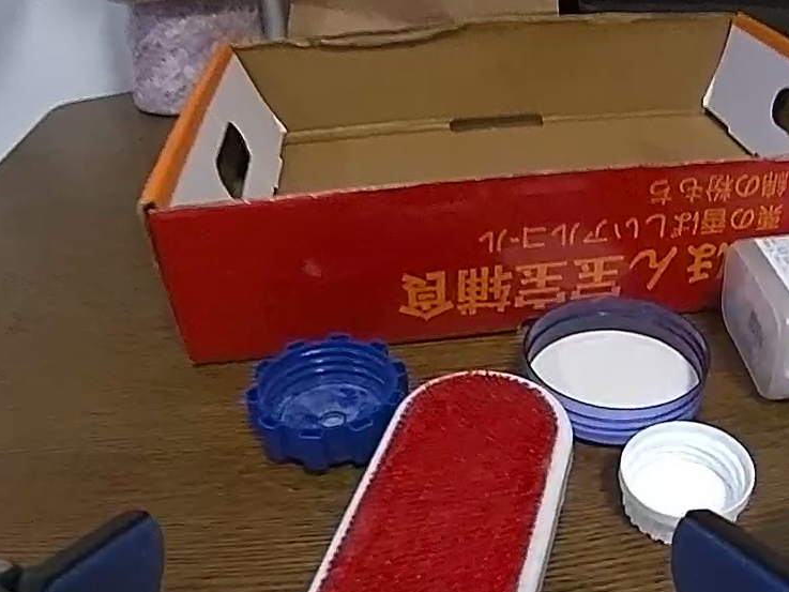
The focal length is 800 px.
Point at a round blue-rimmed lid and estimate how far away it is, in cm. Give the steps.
Pixel: (319, 406)
Endpoints: (250, 419), (407, 386)
Size in pixels = √((407 - 250)² + (419 - 386)²) = 160 px
Actual size ≈ 5.2 cm
Distance = focal length · actual size / size in pixels = 800 · 5.2 / 160 = 26.0 cm
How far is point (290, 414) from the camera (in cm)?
25.9
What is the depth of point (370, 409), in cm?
25.3
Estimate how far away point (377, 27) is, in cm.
56.6
